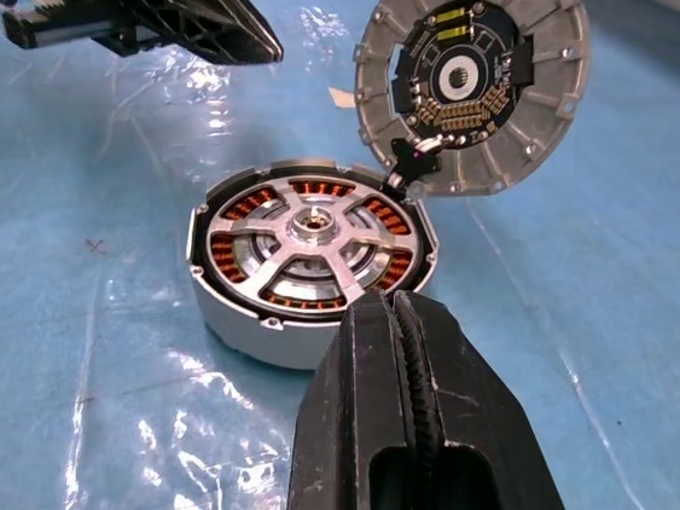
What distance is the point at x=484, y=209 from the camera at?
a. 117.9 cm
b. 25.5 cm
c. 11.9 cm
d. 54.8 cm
b
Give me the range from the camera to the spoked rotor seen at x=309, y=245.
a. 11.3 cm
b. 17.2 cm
b
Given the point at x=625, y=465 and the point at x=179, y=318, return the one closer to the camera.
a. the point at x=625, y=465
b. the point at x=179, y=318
a
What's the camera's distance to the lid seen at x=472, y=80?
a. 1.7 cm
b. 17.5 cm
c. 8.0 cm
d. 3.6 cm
b
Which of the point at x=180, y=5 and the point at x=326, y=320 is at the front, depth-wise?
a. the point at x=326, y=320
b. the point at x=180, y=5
a
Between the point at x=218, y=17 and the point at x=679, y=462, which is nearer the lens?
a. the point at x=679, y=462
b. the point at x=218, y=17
a
